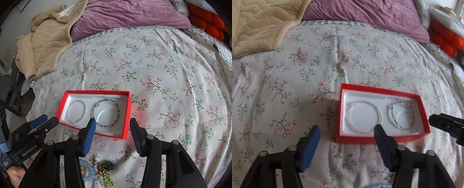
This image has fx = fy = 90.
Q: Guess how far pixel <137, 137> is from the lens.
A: 8.2cm
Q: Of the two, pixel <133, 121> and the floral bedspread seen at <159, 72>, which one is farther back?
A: The floral bedspread seen at <159, 72>
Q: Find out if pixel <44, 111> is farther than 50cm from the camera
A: No
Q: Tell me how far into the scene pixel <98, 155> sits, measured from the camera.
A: 17.5cm
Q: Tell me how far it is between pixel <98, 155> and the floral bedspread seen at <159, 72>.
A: 27.4cm
